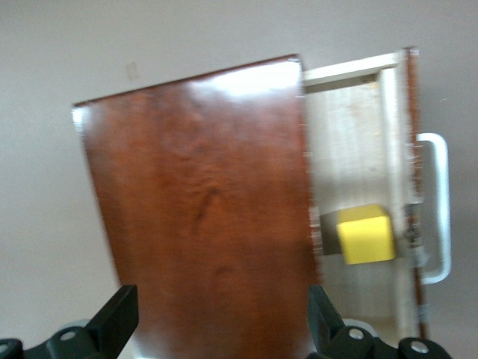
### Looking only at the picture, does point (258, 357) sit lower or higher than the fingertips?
Lower.

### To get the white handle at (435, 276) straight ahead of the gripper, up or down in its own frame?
Down.

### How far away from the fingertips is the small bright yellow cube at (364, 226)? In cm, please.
21.5 cm.

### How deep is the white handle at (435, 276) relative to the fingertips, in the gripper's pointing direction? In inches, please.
6.3 in.

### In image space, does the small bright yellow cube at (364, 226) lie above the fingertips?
Yes.

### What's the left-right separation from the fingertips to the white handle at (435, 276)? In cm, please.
Right 23.2 cm.

